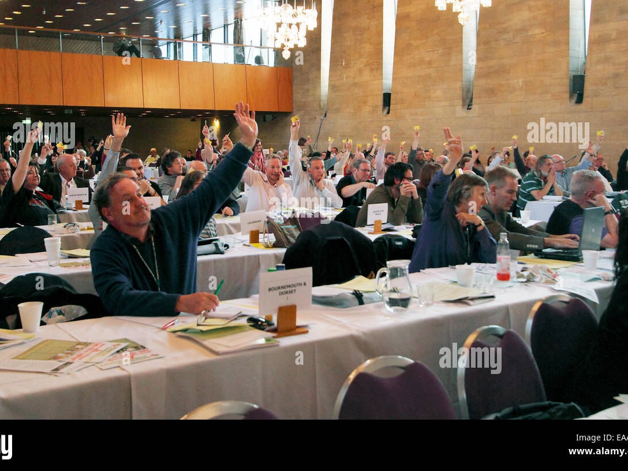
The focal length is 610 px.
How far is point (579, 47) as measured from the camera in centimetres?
1246

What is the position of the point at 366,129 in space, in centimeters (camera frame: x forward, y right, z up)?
(1713, 147, 300)

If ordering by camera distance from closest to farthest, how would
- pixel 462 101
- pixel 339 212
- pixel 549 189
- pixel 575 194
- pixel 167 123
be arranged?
pixel 575 194 < pixel 339 212 < pixel 549 189 < pixel 462 101 < pixel 167 123

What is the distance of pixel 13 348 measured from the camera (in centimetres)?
205

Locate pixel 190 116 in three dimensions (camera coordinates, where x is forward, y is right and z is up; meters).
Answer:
(21.33, -4.38, 4.21)

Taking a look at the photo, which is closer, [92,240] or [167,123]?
[92,240]

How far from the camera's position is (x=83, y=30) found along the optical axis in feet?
71.0

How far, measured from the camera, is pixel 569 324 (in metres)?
2.44

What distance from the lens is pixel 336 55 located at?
18.0 metres

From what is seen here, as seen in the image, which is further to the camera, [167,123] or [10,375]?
[167,123]

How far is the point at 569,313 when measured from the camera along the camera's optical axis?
2.46m

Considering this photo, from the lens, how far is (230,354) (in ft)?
6.65

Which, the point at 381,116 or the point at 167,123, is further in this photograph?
the point at 167,123

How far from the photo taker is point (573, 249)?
12.7 ft

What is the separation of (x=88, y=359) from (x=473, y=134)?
13.4m

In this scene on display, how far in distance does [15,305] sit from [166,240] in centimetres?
68

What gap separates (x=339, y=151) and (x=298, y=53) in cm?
427

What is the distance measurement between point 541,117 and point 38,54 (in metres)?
12.4

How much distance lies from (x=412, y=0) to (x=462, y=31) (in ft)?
5.91

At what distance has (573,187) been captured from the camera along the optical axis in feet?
14.3

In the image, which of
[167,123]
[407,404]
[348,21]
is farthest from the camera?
[167,123]

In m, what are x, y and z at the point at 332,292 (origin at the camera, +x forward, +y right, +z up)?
(2.91, 0.09, -0.27)

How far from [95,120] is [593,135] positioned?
16.2m
